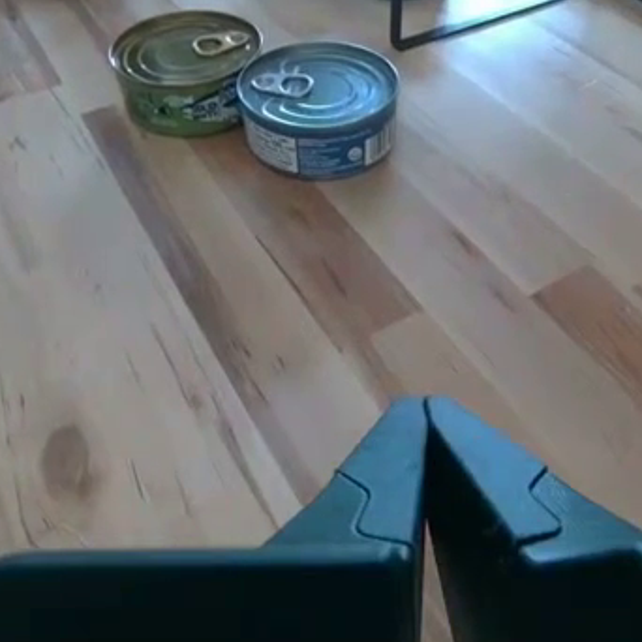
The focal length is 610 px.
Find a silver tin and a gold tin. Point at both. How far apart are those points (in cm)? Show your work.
Silver tin: pixel (320, 106), depth ≈ 31.6 cm
Gold tin: pixel (190, 72), depth ≈ 33.3 cm
Difference in the image plane ≈ 7.7 cm
Depth difference = 33.3 − 31.6 = 1.7 cm
Distance = √(difference in the image plane² + depth difference²) = √(7.7² + 1.7²) = 7.9 cm
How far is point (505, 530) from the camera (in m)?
0.062
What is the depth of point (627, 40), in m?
0.428
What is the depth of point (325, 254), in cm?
29.0
